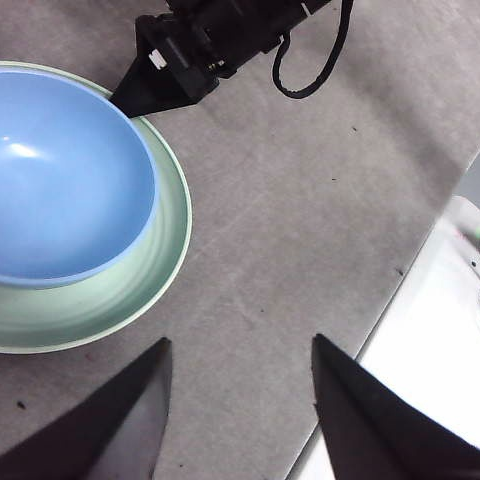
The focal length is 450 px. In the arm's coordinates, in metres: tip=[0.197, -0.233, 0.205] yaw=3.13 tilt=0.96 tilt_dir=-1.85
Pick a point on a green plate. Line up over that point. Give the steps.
Green plate: at (67, 315)
Spot straight below the gripper: (136, 443)
Gap right in the image ≈ -0.052 m
Gap up in the image ≈ 0.063 m
Image right, in the arm's axes = (cos(yaw), sin(yaw)) = (cos(3.13), sin(3.13)) = (-1.000, 0.012)
Image up, in the arm's axes = (-sin(yaw), cos(yaw)) = (-0.012, -1.000)
Move = gap right * image right + gap up * image up = -0.052 * (-1.000, 0.012) + 0.063 * (-0.012, -1.000) = (0.051, -0.064) m
Goal = tip + move = (0.197, -0.233) + (0.051, -0.064) = (0.248, -0.297) m
Distance to move = sqrt(0.051^2 + (-0.064)^2) = 0.082 m
Already lined up (within 0.02 m)? 0.082 >= 0.02, so no
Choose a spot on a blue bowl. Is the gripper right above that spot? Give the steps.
Blue bowl: at (27, 175)
Spot straight below the gripper: (136, 443)
Gap right in the image ≈ -0.093 m
Gap up in the image ≈ 0.148 m
Image right, in the arm's axes = (cos(yaw), sin(yaw)) = (cos(3.13), sin(3.13)) = (-1.000, 0.012)
Image up, in the arm's axes = (-sin(yaw), cos(yaw)) = (-0.012, -1.000)
Move = gap right * image right + gap up * image up = -0.093 * (-1.000, 0.012) + 0.148 * (-0.012, -1.000) = (0.091, -0.149) m
Goal = tip + move = (0.197, -0.233) + (0.091, -0.149) = (0.288, -0.382) m
Distance to move = sqrt(0.091^2 + (-0.149)^2) = 0.175 m
Lined up (within 0.02 m)? 0.175 >= 0.02, so no
